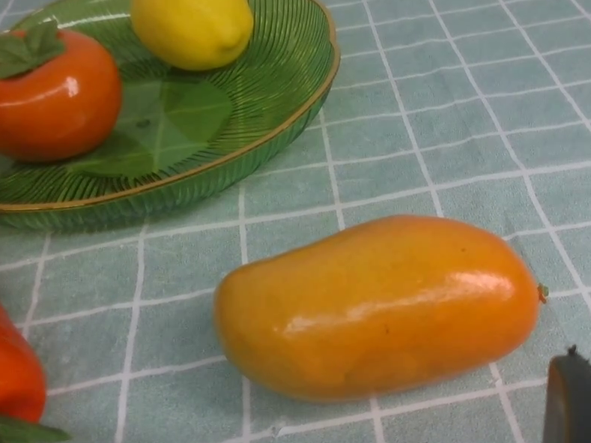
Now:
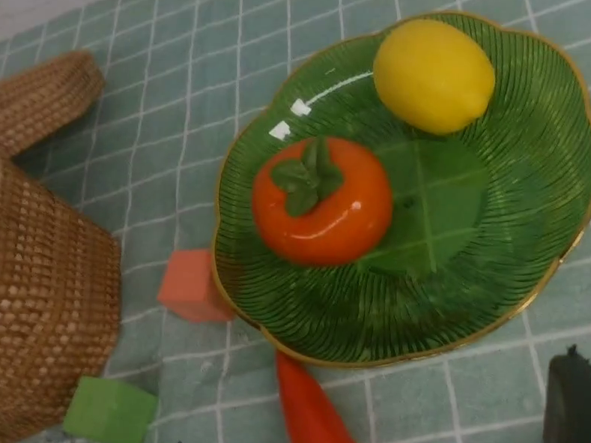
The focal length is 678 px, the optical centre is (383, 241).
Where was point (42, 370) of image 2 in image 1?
out of view
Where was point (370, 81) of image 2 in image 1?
[129, 23]
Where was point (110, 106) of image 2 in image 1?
out of view
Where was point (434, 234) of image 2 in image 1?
[164, 146]
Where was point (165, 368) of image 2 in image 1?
out of view
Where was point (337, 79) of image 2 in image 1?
[93, 12]
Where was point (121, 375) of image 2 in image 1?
out of view
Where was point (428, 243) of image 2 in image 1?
[155, 153]
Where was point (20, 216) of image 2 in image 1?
out of view
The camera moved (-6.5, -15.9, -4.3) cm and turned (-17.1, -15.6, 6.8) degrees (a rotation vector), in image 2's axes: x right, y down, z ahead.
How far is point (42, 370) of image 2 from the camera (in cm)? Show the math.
In image 1: out of view, so can't triangulate
Depth ≈ 42.5 cm
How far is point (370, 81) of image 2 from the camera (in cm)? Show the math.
In image 1: (129, 23)
Lens distortion: small
Corrected for the turn = (129, 23) rotated by (17.1, 15.6, -6.8) degrees = (266, -181)
Shift in y = -181 - 81 = -262 px
Pixels from centre = -181 - 241 = -422 px
Depth = (focal length × move down - pixels from centre × move ahead) / shift = (678 × (-15.9) - (-422) × (-4.3)) / (-262) = (-10780.2 - 1814.6) / (-262) = -12594.8 / (-262) = 48.1 cm
